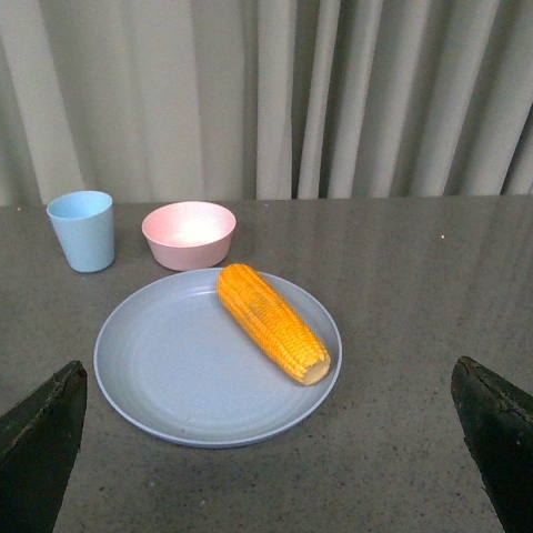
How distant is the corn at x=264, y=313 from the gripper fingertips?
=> 31.8 centimetres
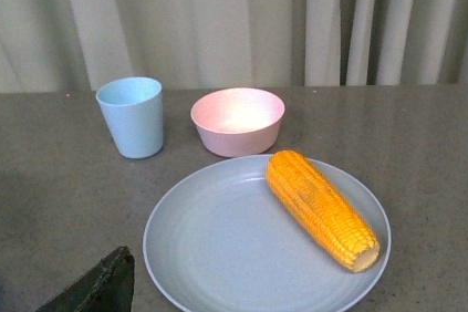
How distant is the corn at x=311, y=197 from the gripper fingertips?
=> 31.8 centimetres
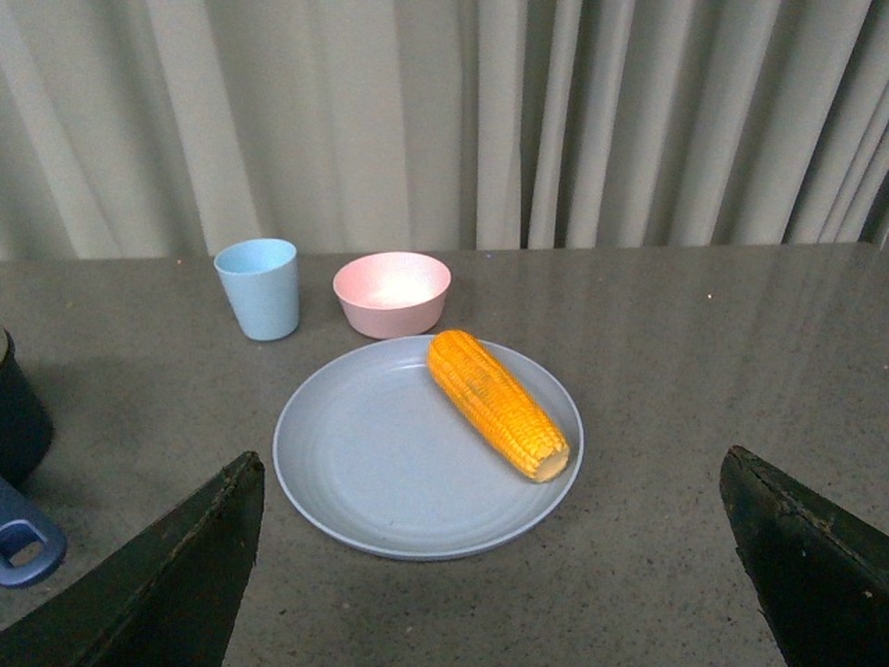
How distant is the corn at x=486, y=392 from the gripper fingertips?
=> 31.8 centimetres
